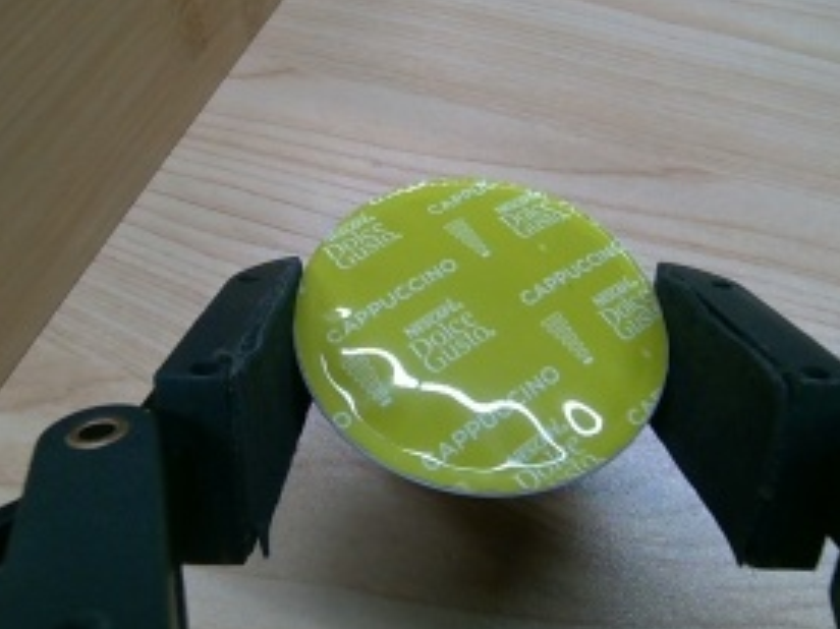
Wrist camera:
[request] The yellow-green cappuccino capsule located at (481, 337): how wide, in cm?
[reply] 4.7 centimeters
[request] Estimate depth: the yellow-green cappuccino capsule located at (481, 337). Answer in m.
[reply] 0.082 meters
